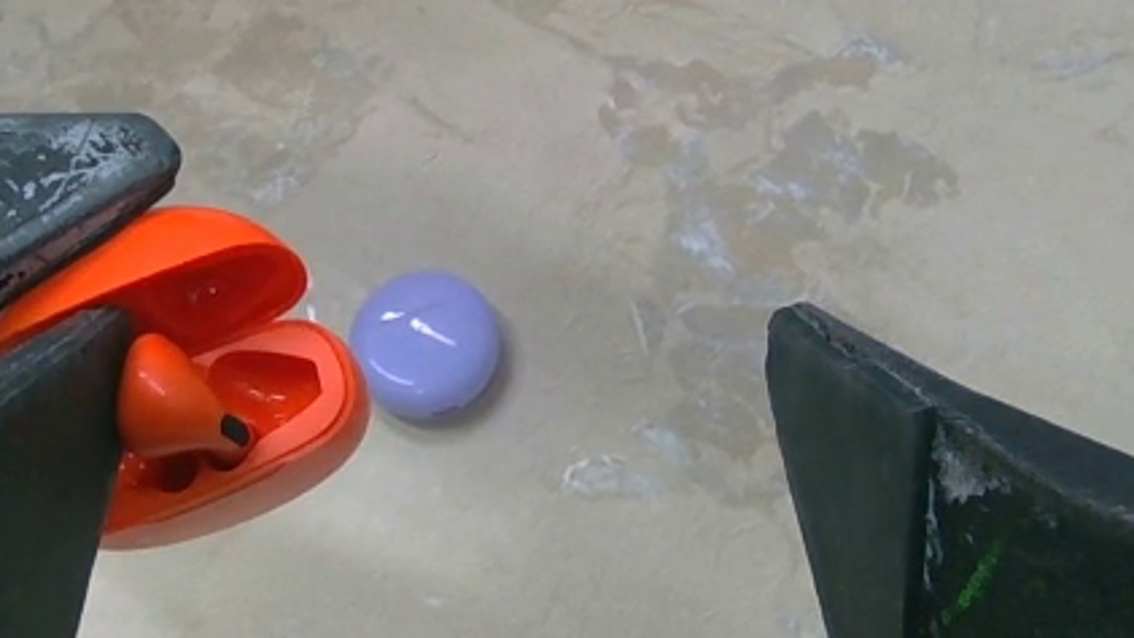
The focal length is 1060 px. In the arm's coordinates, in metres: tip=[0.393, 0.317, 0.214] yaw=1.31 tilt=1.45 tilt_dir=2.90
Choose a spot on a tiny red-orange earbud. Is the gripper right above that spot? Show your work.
Tiny red-orange earbud: pixel (168, 405)
Where the gripper would land: (561, 612)
Error right in the image ≈ -0.037 m
Error up in the image ≈ -0.012 m (measured parallel to the ground, though from here the point appears above the landing spot)
Image right, in the arm's axes = (cos(yaw), sin(yaw)) = (cos(1.31), sin(1.31)) = (0.258, 0.966)
Image up, in the arm's axes = (-sin(yaw), cos(yaw)) = (-0.966, 0.258)
Move = error right × image right + error up × image up = -0.037 × (0.258, 0.966) + (-0.012) × (-0.966, 0.258) = (0.002, -0.039) m
Goal = tip + move = (0.393, 0.317) + (0.002, -0.039) = (0.395, 0.278) m
Distance to move = √(0.002² + (-0.039)²) = 0.039 m
Lined up (within 0.02 m)? 0.039 ≥ 0.02, so no
